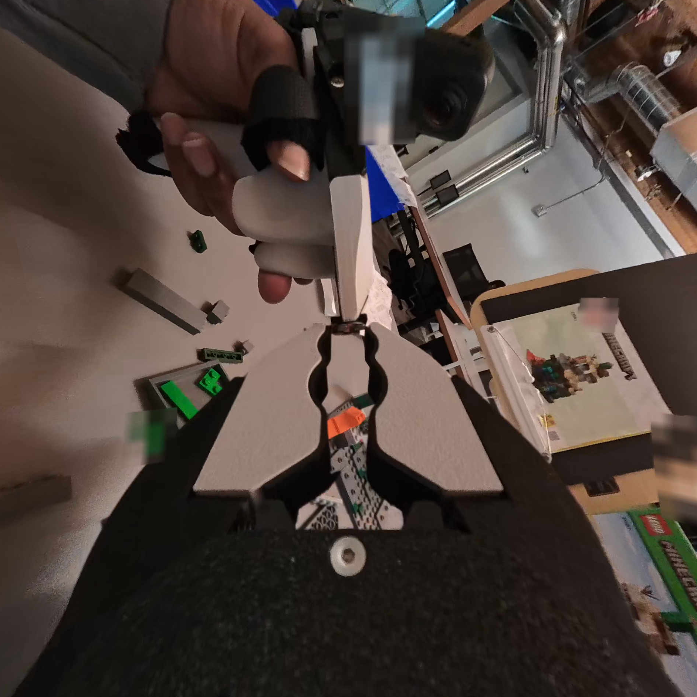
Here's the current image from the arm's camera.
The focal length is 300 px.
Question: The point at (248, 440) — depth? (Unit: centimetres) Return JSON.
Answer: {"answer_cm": 7.4}

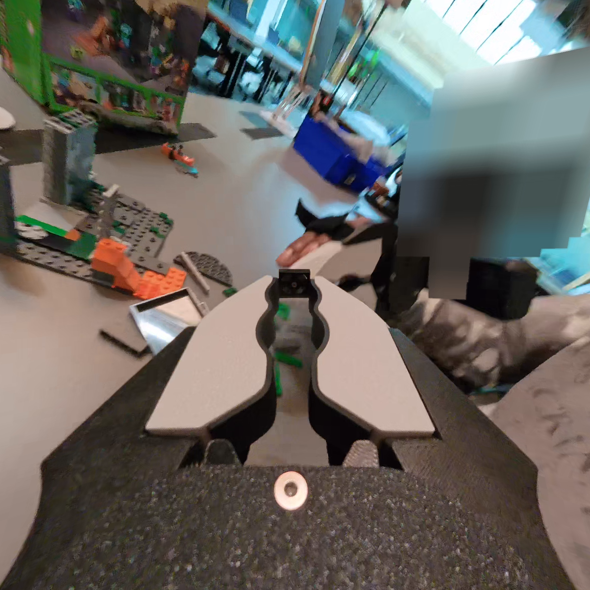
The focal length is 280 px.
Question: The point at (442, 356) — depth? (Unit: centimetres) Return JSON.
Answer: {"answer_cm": 36.5}

